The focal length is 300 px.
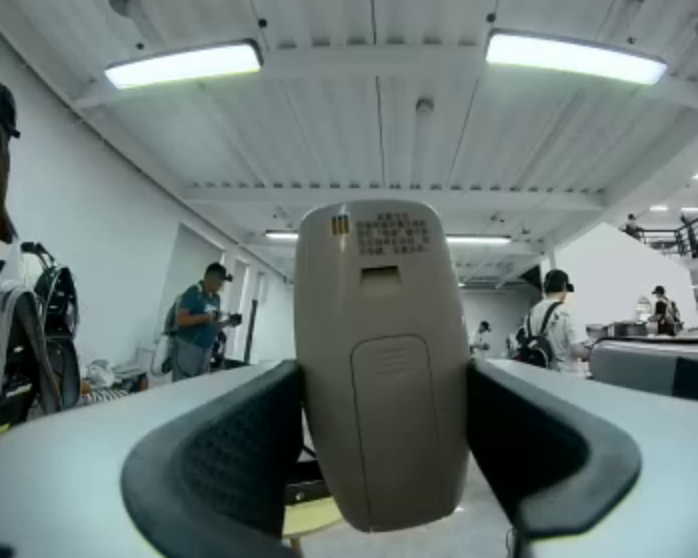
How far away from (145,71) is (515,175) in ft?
12.298

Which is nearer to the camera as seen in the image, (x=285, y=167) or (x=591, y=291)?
(x=285, y=167)

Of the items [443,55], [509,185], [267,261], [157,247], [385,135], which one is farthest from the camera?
[267,261]

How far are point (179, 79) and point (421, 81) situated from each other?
5.856 ft

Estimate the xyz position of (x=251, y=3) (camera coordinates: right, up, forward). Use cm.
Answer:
(-69.9, 172.1, 142.4)

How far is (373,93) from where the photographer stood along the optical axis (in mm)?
2166

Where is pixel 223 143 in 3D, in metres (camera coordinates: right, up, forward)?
(-1.430, 1.444, 3.035)

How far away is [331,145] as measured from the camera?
2.950 meters

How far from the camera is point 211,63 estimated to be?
151.1 cm

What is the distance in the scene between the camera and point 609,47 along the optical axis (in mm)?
1035

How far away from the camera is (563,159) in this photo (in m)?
2.690

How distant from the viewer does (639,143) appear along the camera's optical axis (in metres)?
2.190

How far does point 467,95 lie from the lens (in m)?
2.047

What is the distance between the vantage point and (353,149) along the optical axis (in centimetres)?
299.7

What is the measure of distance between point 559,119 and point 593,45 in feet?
3.987

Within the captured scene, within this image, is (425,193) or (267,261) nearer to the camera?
(425,193)

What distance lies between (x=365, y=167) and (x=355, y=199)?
0.573m

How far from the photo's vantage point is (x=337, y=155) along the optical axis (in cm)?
312.0

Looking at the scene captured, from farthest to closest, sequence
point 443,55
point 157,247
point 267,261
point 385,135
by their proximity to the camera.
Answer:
point 267,261 → point 157,247 → point 385,135 → point 443,55

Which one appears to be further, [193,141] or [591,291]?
[591,291]

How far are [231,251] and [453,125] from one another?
473.0 centimetres

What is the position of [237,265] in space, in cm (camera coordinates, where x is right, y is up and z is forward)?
(-220.9, 23.2, 592.4)

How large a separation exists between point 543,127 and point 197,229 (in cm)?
513.4
